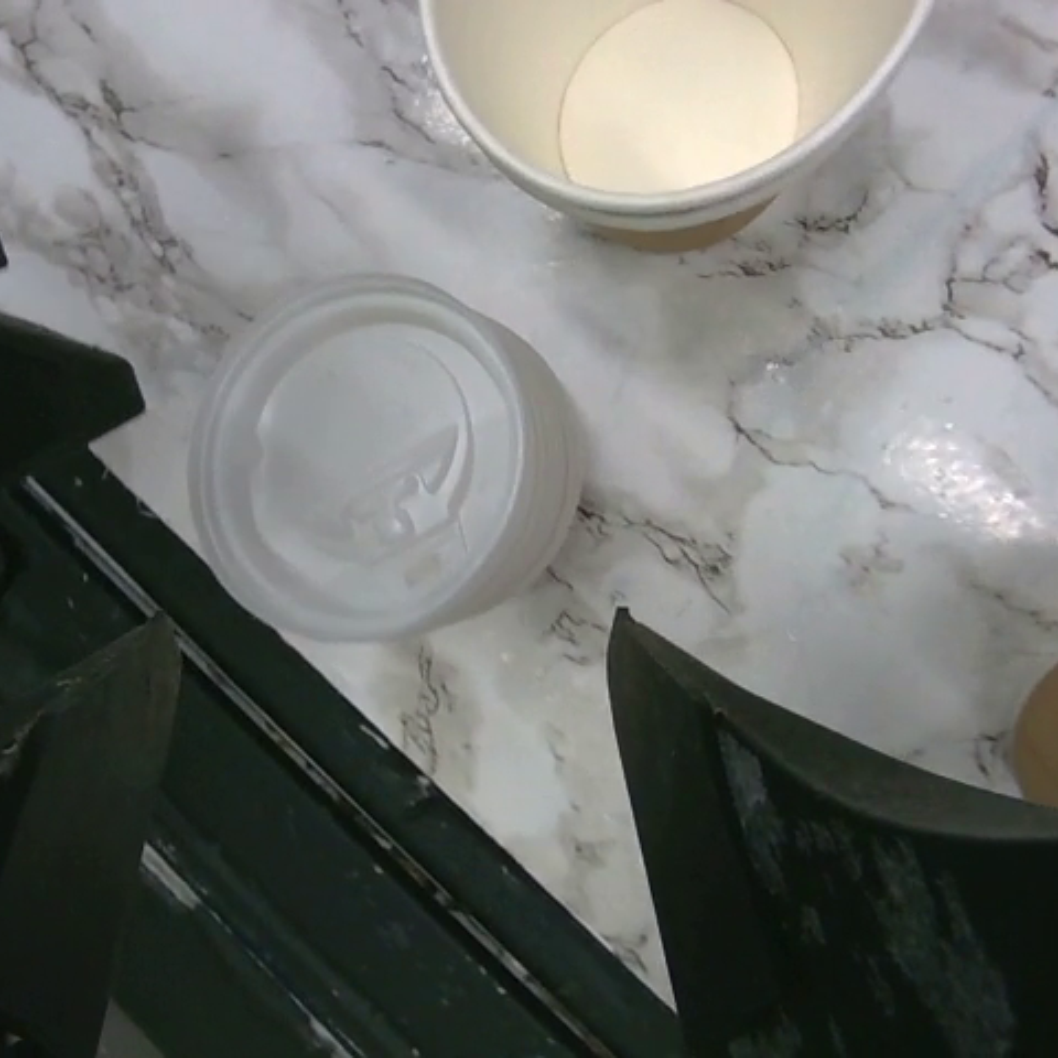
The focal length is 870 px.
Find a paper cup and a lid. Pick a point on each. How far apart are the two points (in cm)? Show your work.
Paper cup: pixel (684, 100), depth: about 23.8 cm
Lid: pixel (386, 452), depth: about 22.8 cm
Difference across the image: about 12.9 cm
Depth difference = 23.8 - 22.8 = 1.0 cm
Straight-line distance = sqrt(difference across the image^2 + depth difference^2) = sqrt(12.9^2 + 1.0^2) = 12.9 cm
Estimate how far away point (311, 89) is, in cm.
27.4
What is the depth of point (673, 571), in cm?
25.7
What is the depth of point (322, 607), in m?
0.228
